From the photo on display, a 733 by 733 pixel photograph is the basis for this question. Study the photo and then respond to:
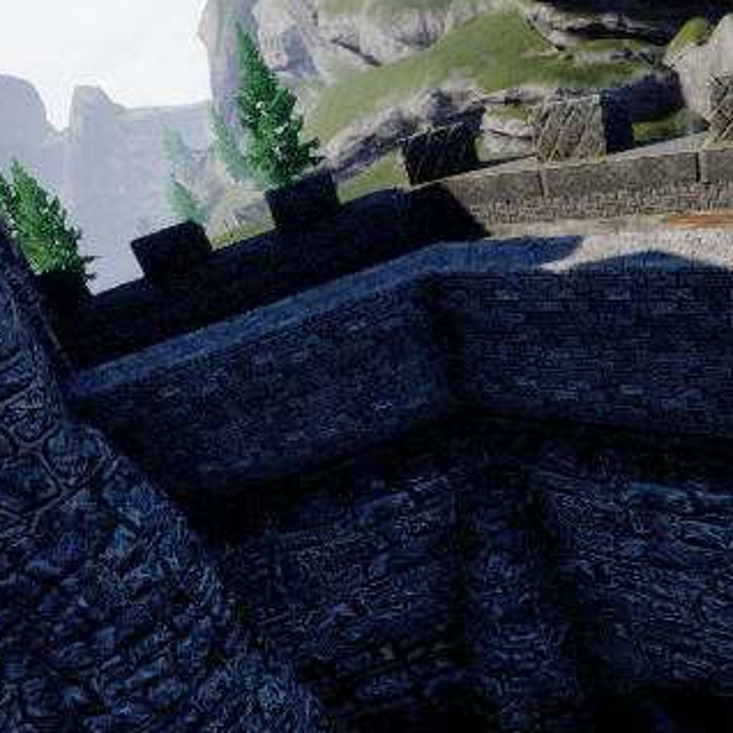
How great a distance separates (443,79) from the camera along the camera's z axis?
68788mm

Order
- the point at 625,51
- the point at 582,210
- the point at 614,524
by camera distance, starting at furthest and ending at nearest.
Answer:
the point at 625,51, the point at 582,210, the point at 614,524

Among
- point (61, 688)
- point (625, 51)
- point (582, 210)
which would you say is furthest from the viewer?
point (625, 51)

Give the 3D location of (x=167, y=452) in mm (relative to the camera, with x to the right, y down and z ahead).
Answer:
(-3224, 1402, 11721)

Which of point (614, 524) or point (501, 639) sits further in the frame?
point (501, 639)

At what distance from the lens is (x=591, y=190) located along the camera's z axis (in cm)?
1349

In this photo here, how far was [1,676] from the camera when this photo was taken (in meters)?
9.66

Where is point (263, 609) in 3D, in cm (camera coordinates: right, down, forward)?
(-201, 473, 1412)

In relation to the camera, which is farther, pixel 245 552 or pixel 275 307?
pixel 245 552

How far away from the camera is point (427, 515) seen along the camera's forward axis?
13866mm

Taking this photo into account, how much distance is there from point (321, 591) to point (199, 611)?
407 centimetres

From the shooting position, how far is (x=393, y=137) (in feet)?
242

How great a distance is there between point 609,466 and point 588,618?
410cm

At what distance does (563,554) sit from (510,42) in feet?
210

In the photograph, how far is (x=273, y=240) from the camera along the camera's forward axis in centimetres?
1490

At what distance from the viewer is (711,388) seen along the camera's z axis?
9.86 m

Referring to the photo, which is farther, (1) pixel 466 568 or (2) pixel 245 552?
(1) pixel 466 568

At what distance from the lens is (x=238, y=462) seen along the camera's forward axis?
39.5ft

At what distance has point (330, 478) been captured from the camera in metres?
12.6

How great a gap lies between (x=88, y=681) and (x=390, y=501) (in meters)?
5.90

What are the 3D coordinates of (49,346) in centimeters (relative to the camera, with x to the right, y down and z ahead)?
(-508, -30, 1160)

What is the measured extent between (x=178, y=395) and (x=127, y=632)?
352 cm

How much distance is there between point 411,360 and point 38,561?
614 cm
